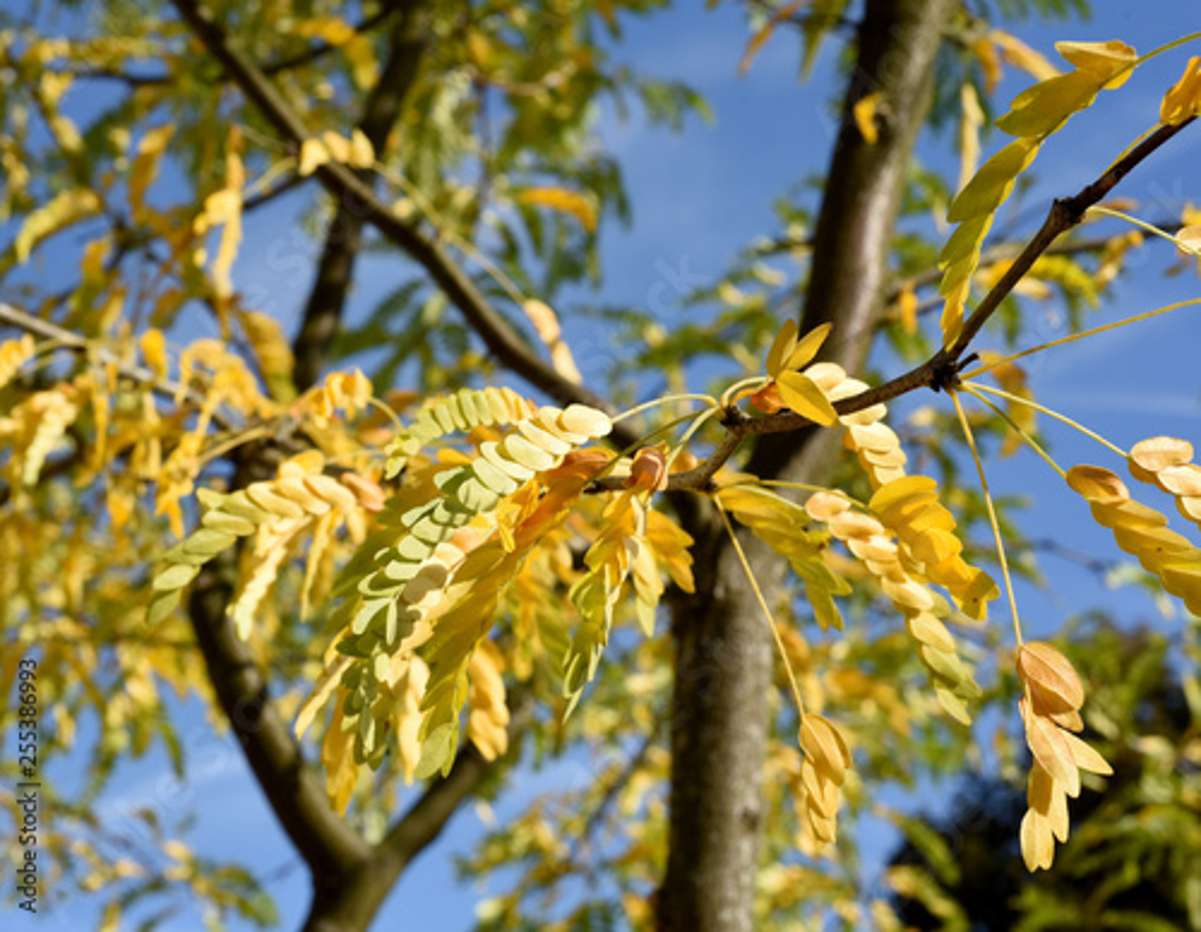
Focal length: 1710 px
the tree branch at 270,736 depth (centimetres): 182
